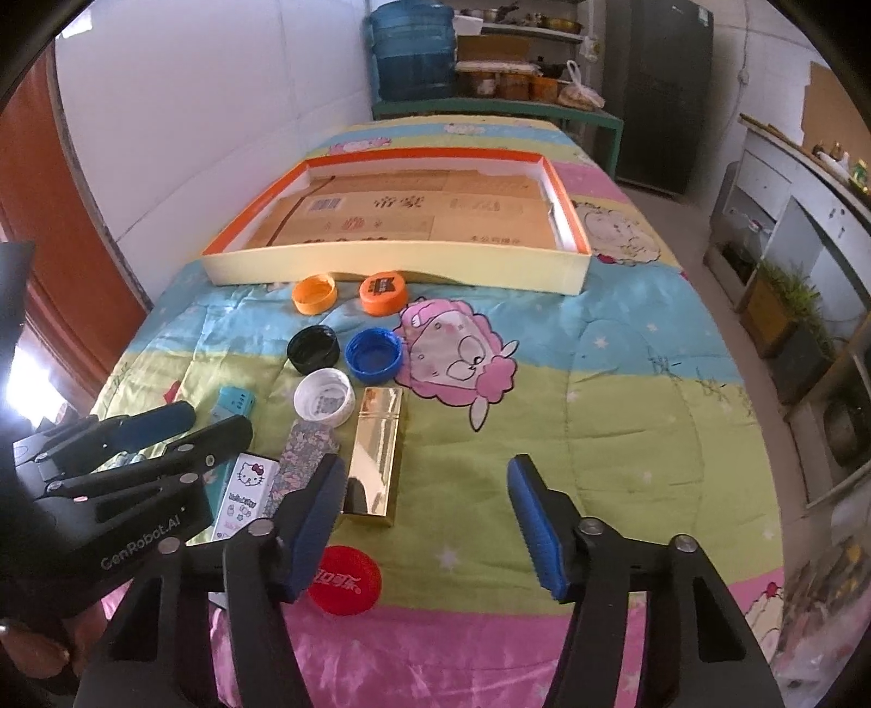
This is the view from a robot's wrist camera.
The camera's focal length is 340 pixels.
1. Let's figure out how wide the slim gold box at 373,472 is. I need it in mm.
20 mm wide.
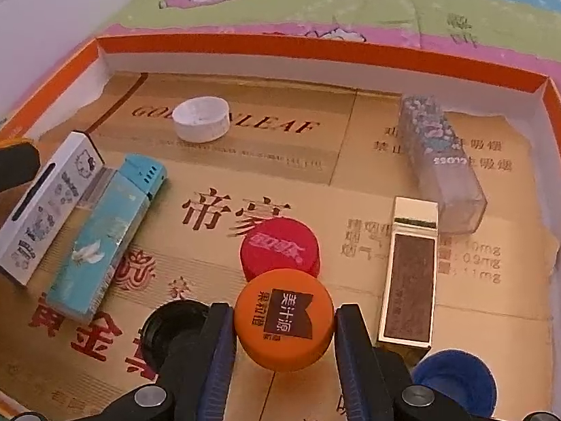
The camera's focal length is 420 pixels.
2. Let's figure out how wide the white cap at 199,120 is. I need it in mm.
29 mm wide.
